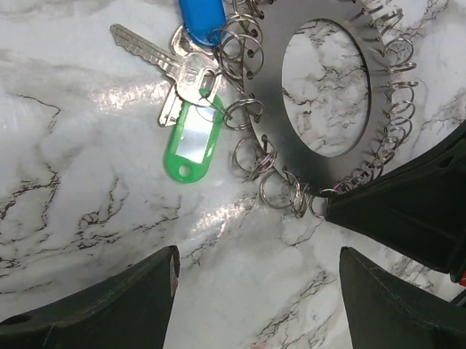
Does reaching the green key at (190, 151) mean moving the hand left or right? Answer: left
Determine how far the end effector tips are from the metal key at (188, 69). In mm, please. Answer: 98
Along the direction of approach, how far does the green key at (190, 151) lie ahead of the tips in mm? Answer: 55
